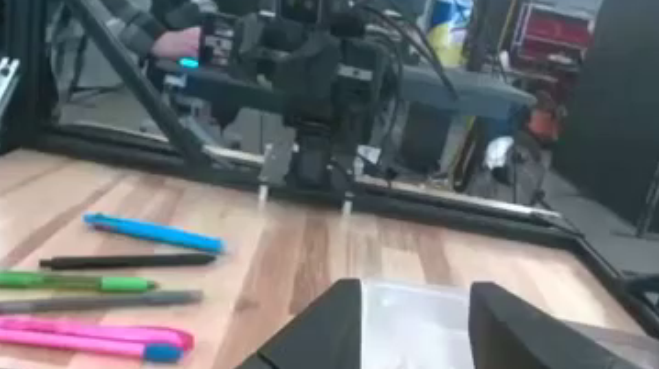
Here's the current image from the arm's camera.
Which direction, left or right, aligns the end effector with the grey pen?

Confirmed: left.

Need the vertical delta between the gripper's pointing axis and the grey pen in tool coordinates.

Around 17.2 cm down, I think.

